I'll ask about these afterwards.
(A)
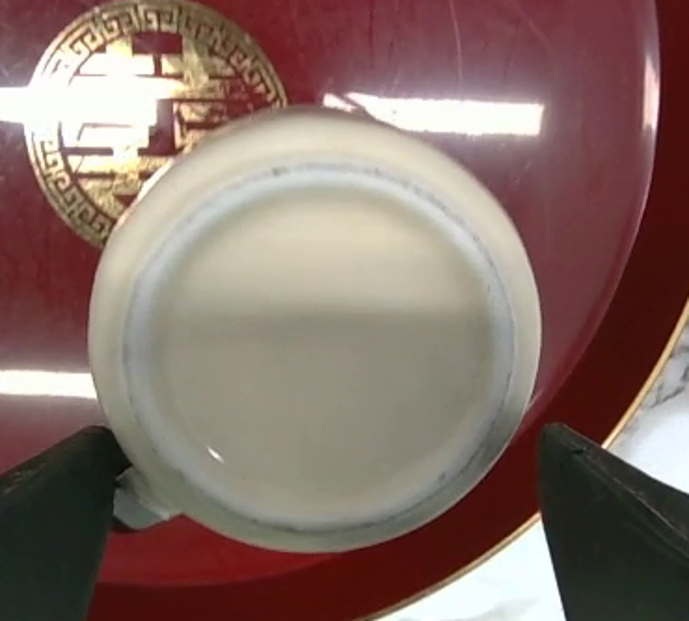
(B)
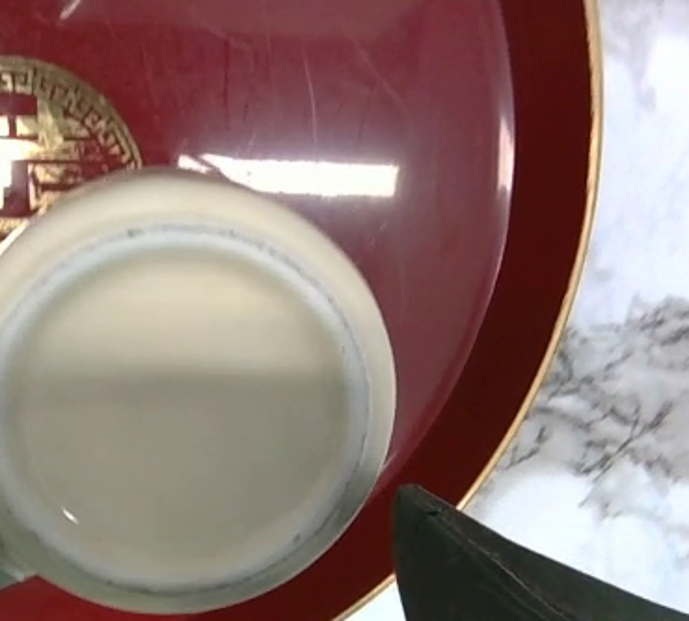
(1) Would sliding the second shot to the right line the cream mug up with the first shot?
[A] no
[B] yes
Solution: [B]
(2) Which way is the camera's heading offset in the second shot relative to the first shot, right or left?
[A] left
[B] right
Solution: [B]
